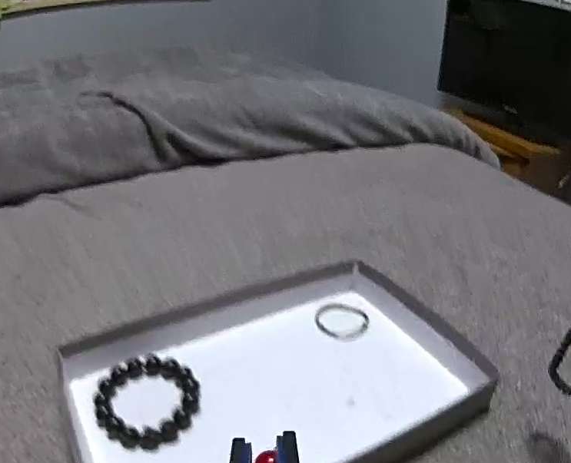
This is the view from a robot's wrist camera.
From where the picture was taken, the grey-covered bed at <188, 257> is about five hundred twenty millimetres away.
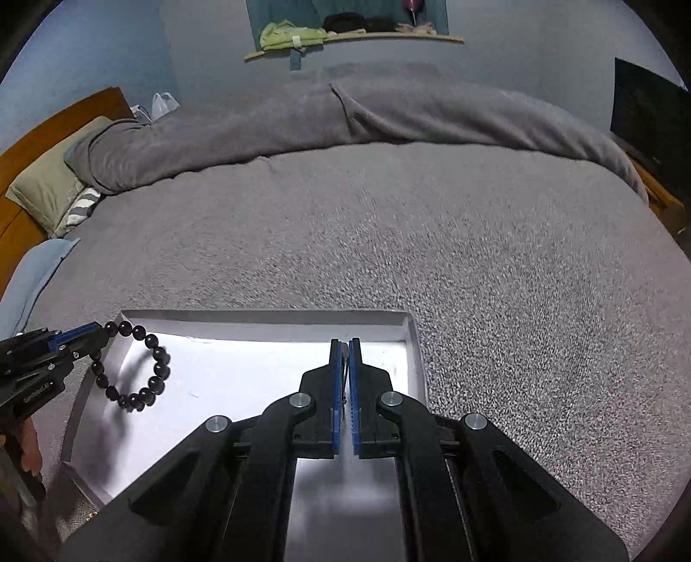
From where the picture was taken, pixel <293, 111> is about four hundred sixty-eight millimetres away.
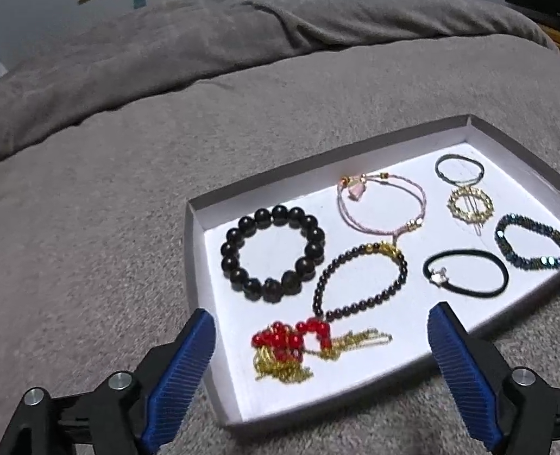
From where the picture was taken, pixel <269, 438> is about one hundred sixty-two millimetres away.
